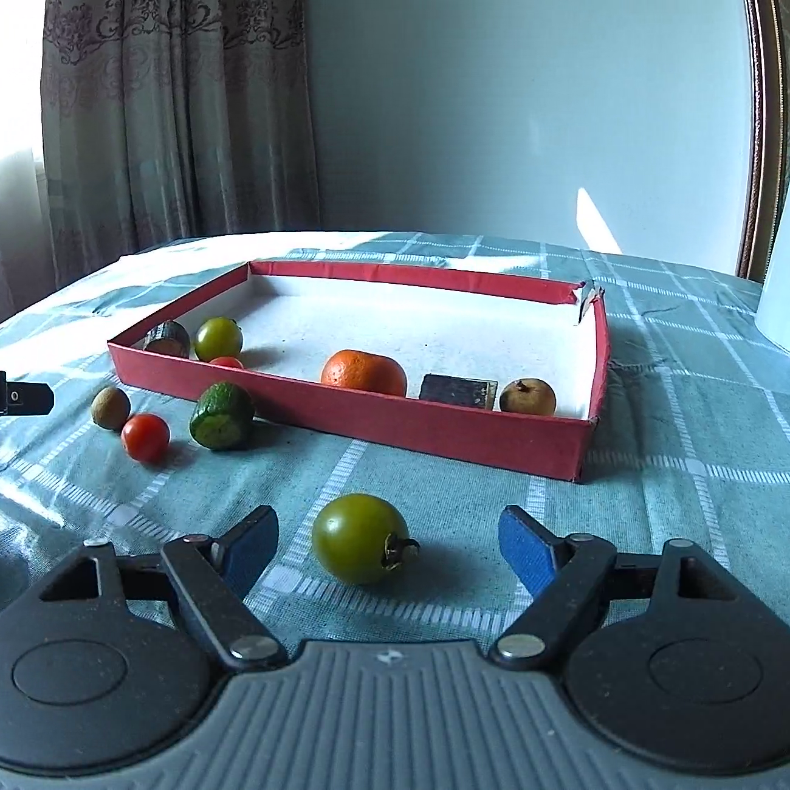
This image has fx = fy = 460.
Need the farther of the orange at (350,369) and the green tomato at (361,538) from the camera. The orange
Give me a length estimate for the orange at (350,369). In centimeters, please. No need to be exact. 4 centimeters
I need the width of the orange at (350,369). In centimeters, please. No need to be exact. 2 centimeters
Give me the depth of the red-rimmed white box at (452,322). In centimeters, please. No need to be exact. 35 centimeters
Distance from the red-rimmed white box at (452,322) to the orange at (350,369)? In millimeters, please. 150 millimeters
